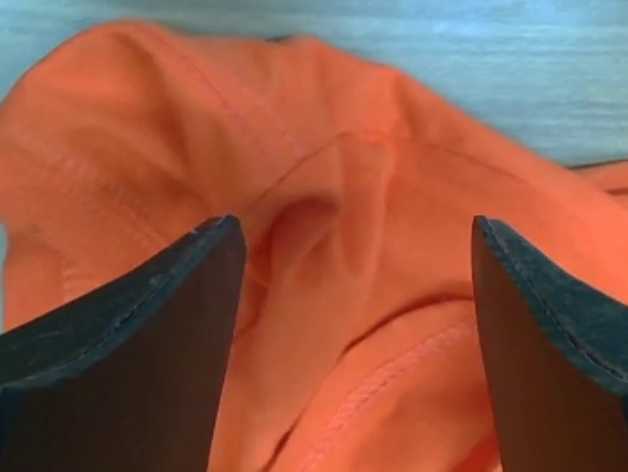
I need the distance between the fingertips and the cloth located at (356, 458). Reply in plain English.
Estimated at 8.9 cm.

